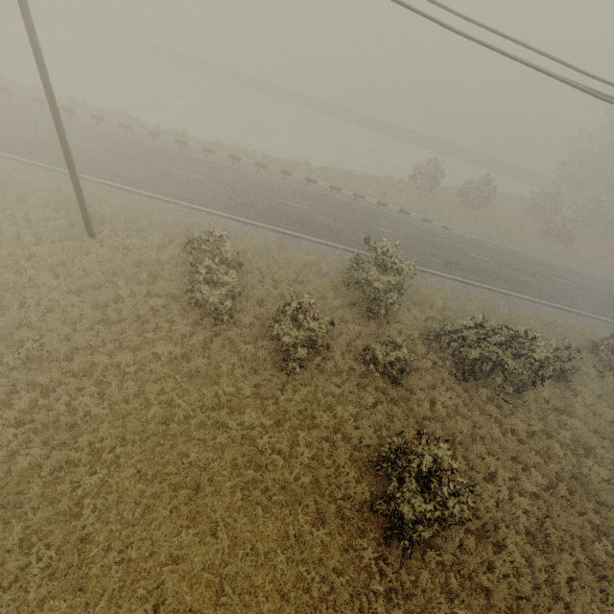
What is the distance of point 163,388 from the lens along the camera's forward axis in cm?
1035

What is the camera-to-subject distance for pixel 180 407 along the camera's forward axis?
1030cm

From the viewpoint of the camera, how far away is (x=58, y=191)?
15.8 metres

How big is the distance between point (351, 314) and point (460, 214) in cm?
2054

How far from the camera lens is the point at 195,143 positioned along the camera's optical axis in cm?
2488

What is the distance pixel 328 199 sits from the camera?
78.8 ft

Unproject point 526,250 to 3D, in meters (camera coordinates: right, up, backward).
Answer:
(19.67, 5.04, -27.55)

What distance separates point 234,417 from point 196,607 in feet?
14.7

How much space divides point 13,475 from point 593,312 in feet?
104

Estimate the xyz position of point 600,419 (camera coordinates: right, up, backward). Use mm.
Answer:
(13970, -5373, -14633)

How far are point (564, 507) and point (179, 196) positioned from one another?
76.4 feet

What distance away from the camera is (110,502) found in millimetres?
7832

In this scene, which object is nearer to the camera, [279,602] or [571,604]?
[279,602]

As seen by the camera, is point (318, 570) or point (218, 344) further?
point (218, 344)

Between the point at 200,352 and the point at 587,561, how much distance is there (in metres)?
14.6

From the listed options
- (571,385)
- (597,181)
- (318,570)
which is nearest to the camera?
(318,570)

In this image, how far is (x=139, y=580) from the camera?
23.8 feet

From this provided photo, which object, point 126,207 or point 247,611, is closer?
point 247,611

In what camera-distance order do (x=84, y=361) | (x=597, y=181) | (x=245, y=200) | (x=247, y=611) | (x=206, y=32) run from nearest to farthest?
1. (x=247, y=611)
2. (x=84, y=361)
3. (x=245, y=200)
4. (x=597, y=181)
5. (x=206, y=32)

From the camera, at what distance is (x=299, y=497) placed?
365 inches
